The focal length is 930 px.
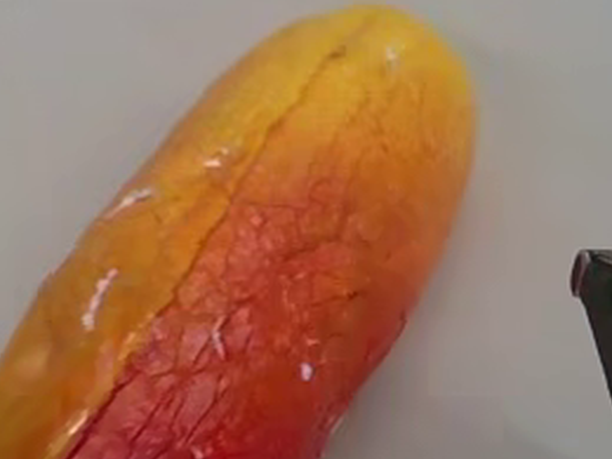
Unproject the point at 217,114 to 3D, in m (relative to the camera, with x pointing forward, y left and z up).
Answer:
(0.130, 0.013, 0.016)

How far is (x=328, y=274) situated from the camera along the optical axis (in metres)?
0.122

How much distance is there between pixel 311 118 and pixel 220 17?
7.5 cm

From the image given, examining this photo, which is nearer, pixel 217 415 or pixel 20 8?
pixel 217 415

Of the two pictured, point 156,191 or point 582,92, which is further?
point 582,92

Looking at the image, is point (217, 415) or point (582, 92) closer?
point (217, 415)

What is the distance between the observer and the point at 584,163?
0.532ft

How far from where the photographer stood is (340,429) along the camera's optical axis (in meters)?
0.142

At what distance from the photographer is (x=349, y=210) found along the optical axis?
4.96 inches

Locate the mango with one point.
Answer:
(217, 347)

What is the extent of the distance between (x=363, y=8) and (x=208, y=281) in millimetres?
57

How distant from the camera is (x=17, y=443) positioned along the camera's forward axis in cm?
10.3

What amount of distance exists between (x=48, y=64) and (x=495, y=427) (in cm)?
11.8

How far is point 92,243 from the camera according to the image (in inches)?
4.71

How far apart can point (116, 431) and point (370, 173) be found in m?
0.050

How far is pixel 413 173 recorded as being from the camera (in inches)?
5.27

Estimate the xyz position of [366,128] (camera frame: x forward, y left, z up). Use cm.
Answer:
(13.1, -0.8, 1.4)

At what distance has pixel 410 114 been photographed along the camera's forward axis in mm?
136
